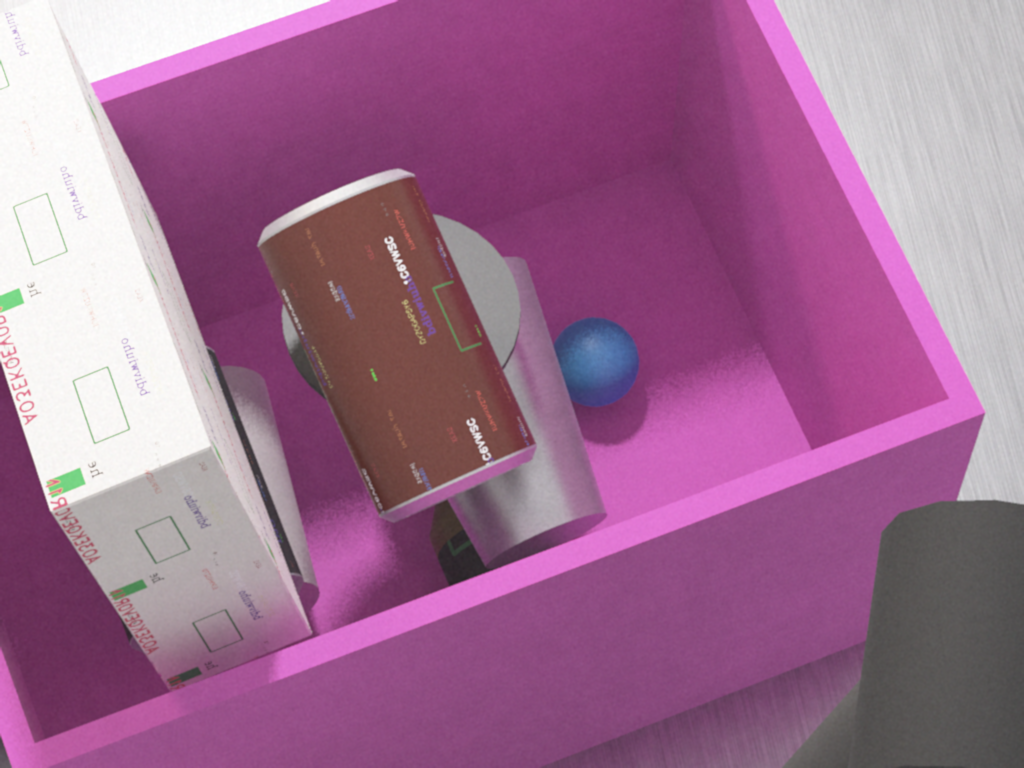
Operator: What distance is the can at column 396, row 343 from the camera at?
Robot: ~3.9 ft
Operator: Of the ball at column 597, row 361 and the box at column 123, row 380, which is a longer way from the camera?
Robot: The ball
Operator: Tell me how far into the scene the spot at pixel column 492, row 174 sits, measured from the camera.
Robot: ~4.6 ft
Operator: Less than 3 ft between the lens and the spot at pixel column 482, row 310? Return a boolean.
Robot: False
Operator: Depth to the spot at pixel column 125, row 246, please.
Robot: ~3.6 ft
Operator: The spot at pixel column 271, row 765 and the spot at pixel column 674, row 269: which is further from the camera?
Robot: The spot at pixel column 674, row 269
